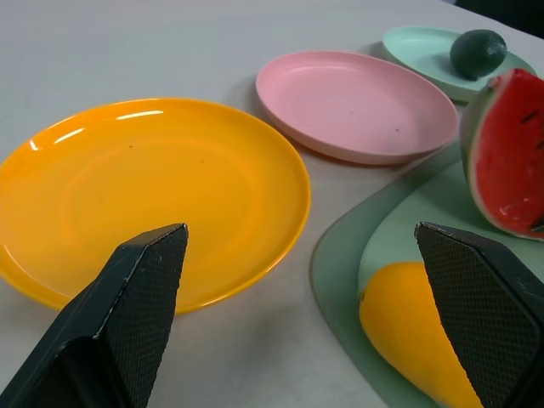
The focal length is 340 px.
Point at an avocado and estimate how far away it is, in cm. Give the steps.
Position in the image: (478, 51)
Opposite edges: (460, 35), (494, 69)
Size in the image = √((494 − 460)² + (69 − 35)²) = 48 px
Physical size ≈ 6.1 cm
Depth = focal length × physical size ÷ size in the image = 340 × 6.1 ÷ 48 = 43.2 cm
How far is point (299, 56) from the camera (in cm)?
39.1
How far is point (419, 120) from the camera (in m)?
0.34
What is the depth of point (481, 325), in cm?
7.1
